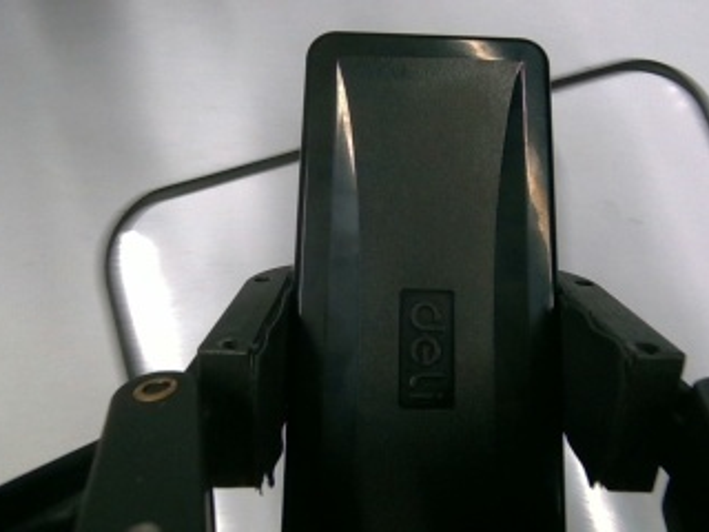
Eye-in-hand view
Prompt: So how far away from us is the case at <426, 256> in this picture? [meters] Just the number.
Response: 0.079

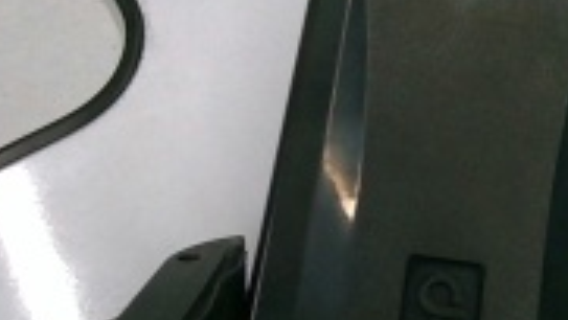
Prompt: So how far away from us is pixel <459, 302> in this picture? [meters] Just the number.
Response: 0.075

